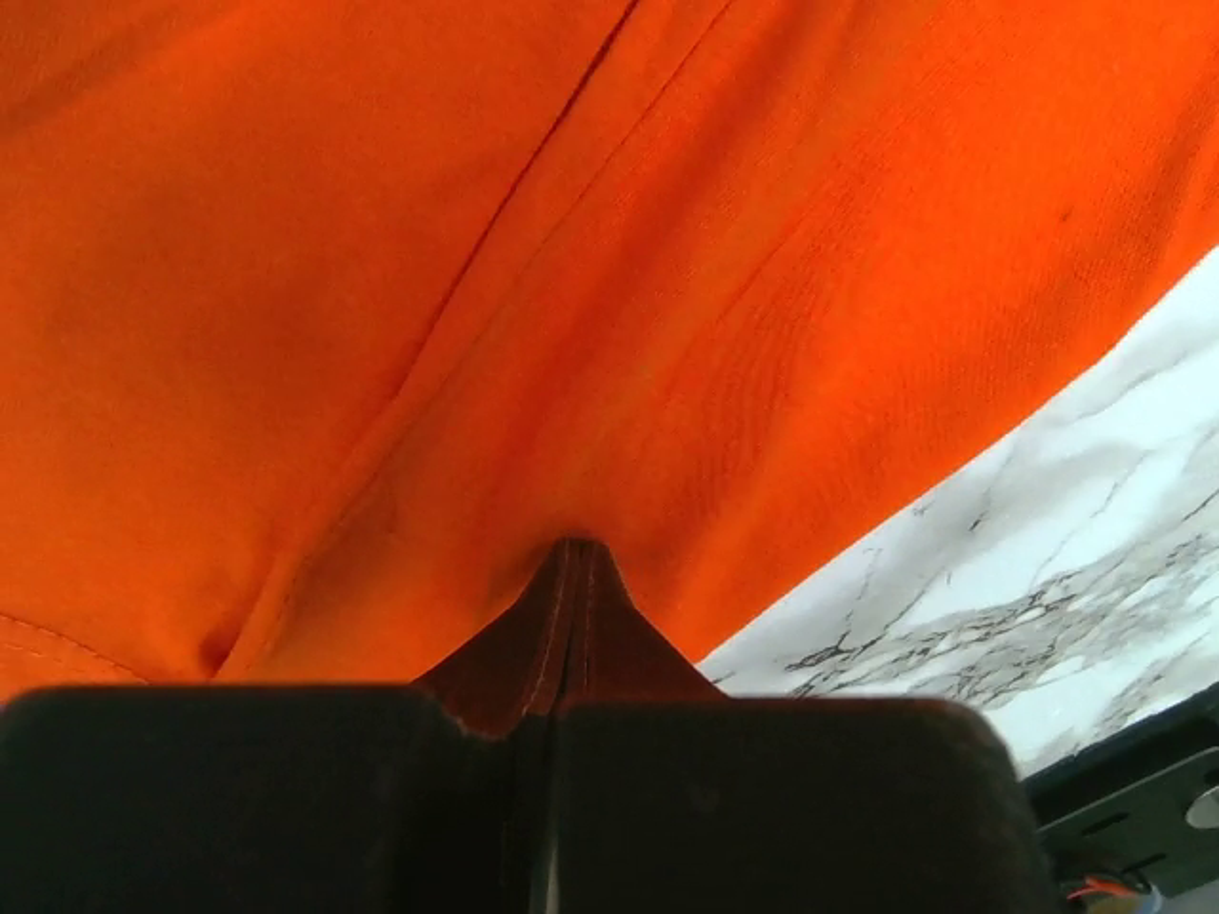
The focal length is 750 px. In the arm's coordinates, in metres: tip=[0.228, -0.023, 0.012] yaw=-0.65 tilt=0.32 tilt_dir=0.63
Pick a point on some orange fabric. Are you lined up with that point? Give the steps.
Orange fabric: pixel (391, 296)
Going straight down, the gripper lands at: (582, 560)
Error right in the picture ≈ -0.028 m
Error up in the picture ≈ 0.055 m
Picture right, in the arm's axes = (cos(yaw), sin(yaw)) = (cos(-0.65), sin(-0.65)) = (0.796, -0.605)
Picture up, in the arm's axes = (-sin(yaw), cos(yaw)) = (0.605, 0.796)
Move = error right * picture right + error up * picture up = -0.028 * (0.796, -0.605) + 0.055 * (0.605, 0.796) = (0.011, 0.061) m
Goal = tip + move = (0.228, -0.023) + (0.011, 0.061) = (0.239, 0.038) m
Distance to move = sqrt(0.011^2 + 0.061^2) = 0.062 m
Lined up (within 0.02 m)? 0.062 >= 0.02, so no
